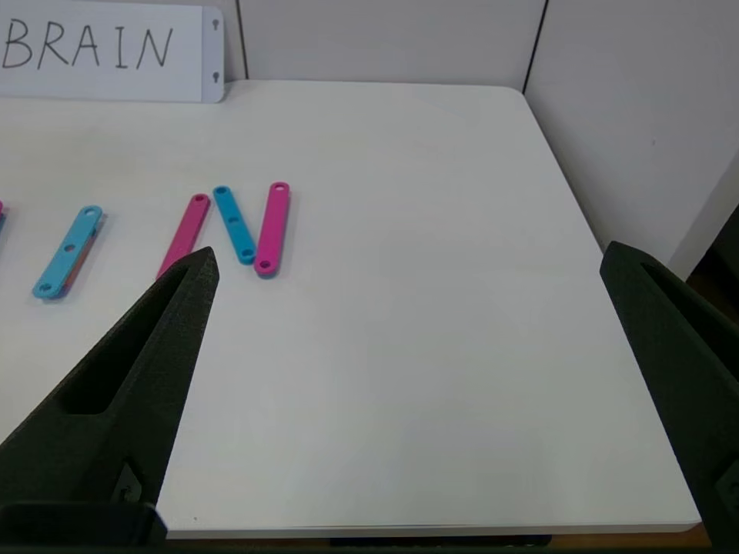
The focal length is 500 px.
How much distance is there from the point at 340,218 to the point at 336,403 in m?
0.208

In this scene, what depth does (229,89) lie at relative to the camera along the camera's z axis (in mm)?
680

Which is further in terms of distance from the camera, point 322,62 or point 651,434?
point 322,62

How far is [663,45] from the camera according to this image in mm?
435

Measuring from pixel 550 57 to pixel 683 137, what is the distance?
287 millimetres

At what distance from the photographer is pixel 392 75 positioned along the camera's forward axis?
0.708 meters

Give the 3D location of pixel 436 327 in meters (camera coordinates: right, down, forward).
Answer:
(0.053, 0.041, 0.402)

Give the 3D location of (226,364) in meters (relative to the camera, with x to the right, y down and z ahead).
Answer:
(-0.106, 0.065, 0.370)

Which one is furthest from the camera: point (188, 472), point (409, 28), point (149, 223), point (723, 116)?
point (409, 28)

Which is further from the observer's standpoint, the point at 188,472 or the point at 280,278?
the point at 280,278

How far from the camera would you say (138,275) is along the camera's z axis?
43.2cm

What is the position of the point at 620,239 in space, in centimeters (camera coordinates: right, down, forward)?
(24.9, -3.7, 49.6)

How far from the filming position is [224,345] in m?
0.383

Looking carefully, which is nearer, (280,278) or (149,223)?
(280,278)

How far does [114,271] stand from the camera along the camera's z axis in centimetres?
43.4

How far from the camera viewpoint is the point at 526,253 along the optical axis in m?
0.469

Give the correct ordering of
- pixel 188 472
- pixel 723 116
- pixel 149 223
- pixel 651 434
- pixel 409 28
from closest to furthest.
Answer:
pixel 188 472
pixel 651 434
pixel 723 116
pixel 149 223
pixel 409 28

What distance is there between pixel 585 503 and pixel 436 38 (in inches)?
23.27

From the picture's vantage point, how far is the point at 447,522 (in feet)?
0.965

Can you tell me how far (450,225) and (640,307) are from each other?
394mm

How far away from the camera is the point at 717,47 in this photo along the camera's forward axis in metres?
0.378

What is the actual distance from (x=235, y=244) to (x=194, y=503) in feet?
0.746

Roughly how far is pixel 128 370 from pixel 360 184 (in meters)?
0.464
